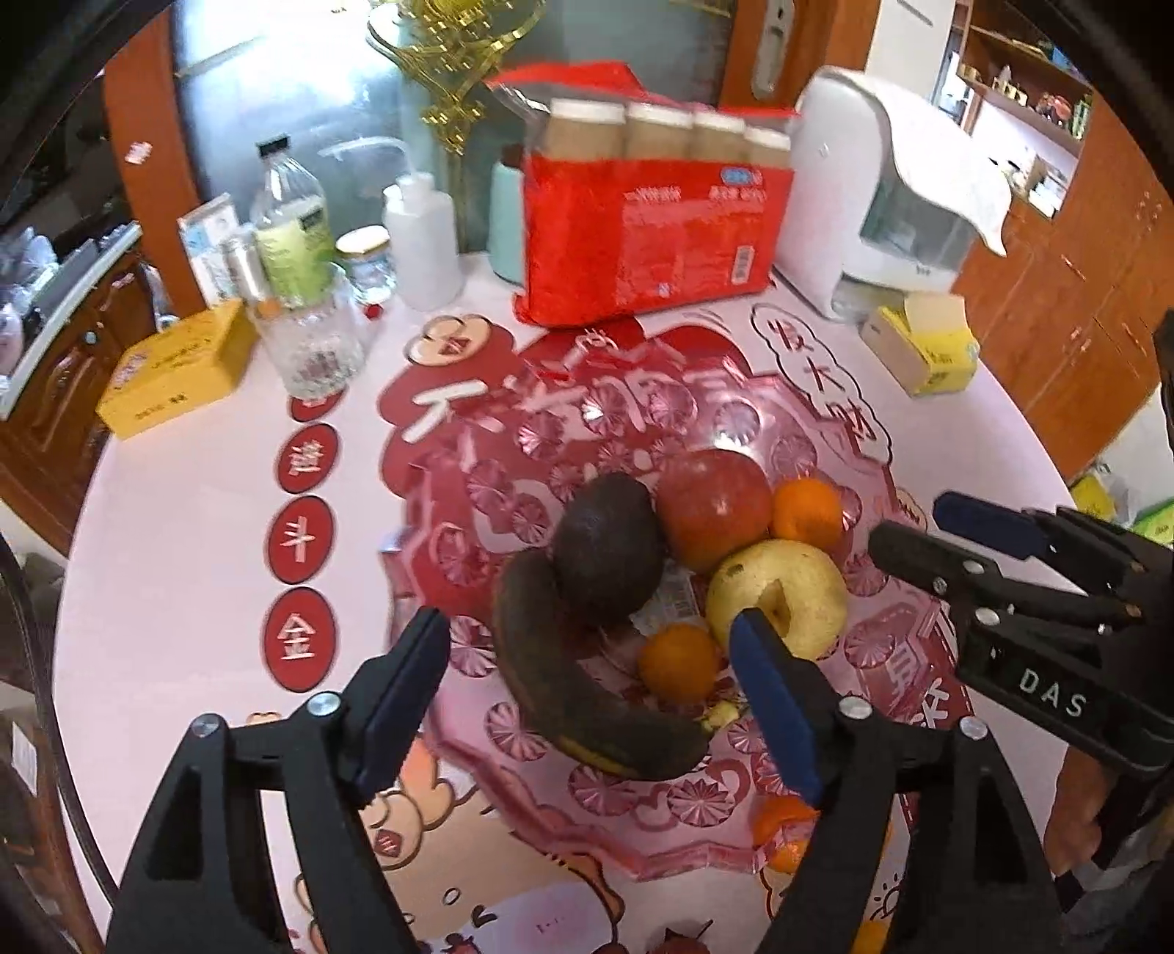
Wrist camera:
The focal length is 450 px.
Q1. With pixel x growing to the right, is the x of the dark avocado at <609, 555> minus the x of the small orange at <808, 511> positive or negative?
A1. Negative

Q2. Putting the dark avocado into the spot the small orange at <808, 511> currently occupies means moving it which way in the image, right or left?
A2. Right

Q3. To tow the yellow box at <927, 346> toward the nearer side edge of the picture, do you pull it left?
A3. No

